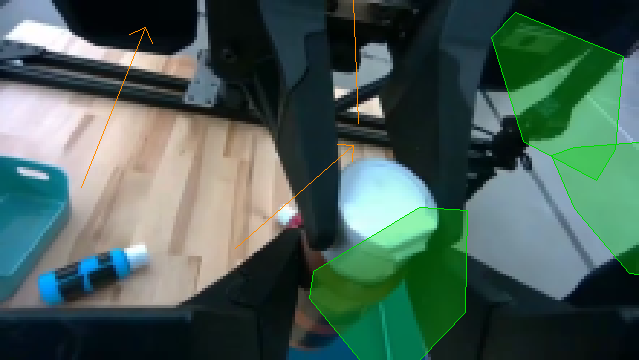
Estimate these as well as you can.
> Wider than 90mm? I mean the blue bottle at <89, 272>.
no
